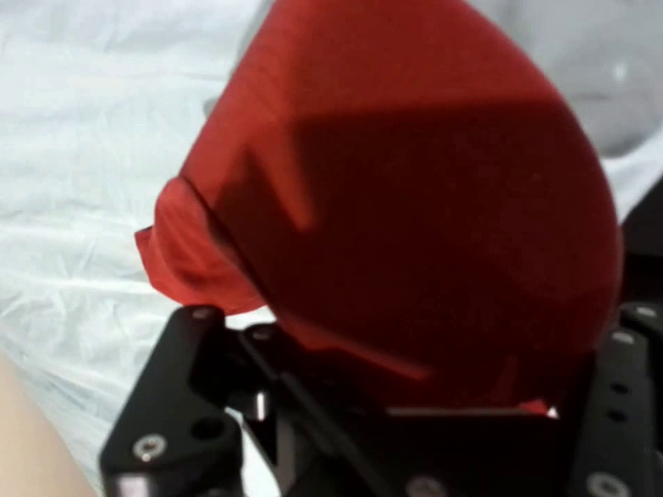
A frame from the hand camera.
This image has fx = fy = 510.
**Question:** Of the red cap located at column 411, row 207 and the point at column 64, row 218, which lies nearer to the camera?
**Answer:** red cap located at column 411, row 207

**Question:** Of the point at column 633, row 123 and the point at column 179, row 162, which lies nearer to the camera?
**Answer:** point at column 633, row 123

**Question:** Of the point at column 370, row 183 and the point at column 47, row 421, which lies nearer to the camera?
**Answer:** point at column 370, row 183

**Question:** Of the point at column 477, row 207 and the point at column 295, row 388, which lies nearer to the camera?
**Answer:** point at column 295, row 388

